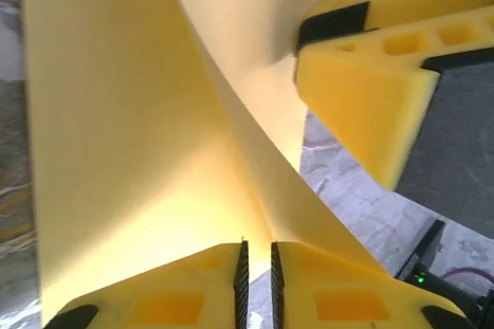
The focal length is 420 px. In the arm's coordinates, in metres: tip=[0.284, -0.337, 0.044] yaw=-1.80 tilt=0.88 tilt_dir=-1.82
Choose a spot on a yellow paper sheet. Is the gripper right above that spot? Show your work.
Yellow paper sheet: pixel (156, 103)
Where the gripper would land: (171, 208)
Error right in the picture ≈ -0.001 m
Error up in the picture ≈ 0.032 m
Picture right, in the arm's axes = (cos(yaw), sin(yaw)) = (cos(-1.80), sin(-1.80)) = (-0.227, -0.974)
Picture up, in the arm's axes = (-sin(yaw), cos(yaw)) = (0.974, -0.227)
Move = error right · picture right + error up · picture up = -0.001 · (-0.227, -0.974) + 0.032 · (0.974, -0.227) = (0.031, -0.006) m
Target = tip + move = (0.284, -0.337) + (0.031, -0.006) = (0.315, -0.343) m
Length of the move = √(0.031² + (-0.006)²) = 0.032 m
Lined up (within 0.02 m)? 0.032 ≥ 0.02, so no
